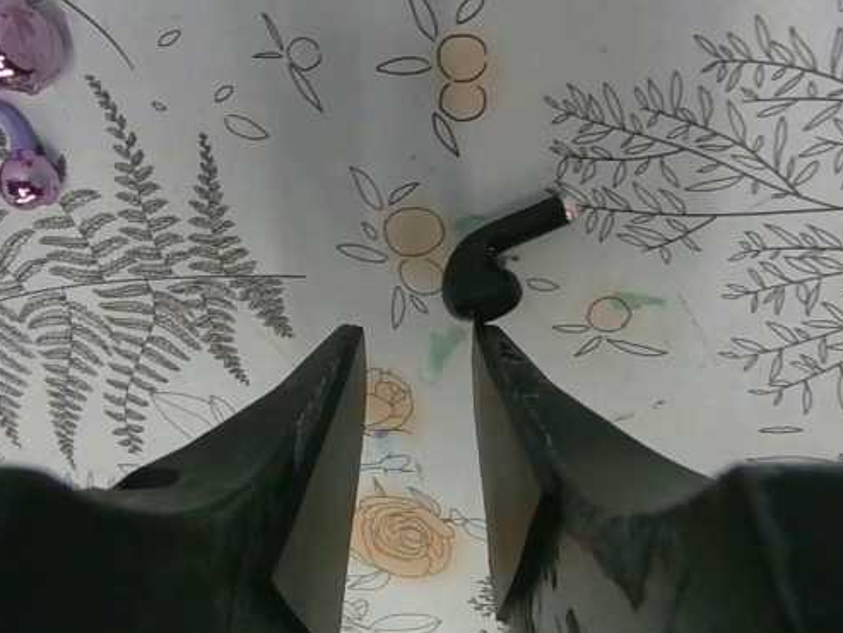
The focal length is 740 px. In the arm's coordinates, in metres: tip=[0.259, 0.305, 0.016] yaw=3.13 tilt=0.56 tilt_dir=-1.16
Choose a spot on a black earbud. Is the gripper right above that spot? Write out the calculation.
Black earbud: at (483, 286)
Going straight down, the gripper lands at: (433, 317)
Offset right in the picture: about 0.011 m
Offset up in the picture: about 0.010 m
Picture right, in the arm's axes = (cos(yaw), sin(yaw)) = (cos(3.13), sin(3.13)) = (-1.000, 0.012)
Picture up, in the arm's axes = (-sin(yaw), cos(yaw)) = (-0.012, -1.000)
Move = offset right * picture right + offset up * picture up = 0.011 * (-1.000, 0.012) + 0.010 * (-0.012, -1.000) = (-0.011, -0.010) m
Target = tip + move = (0.259, 0.305) + (-0.011, -0.010) = (0.248, 0.295) m
Length of the move = sqrt((-0.011)^2 + (-0.010)^2) = 0.015 m
Lined up (within 0.02 m)? 0.015 < 0.02, so yes
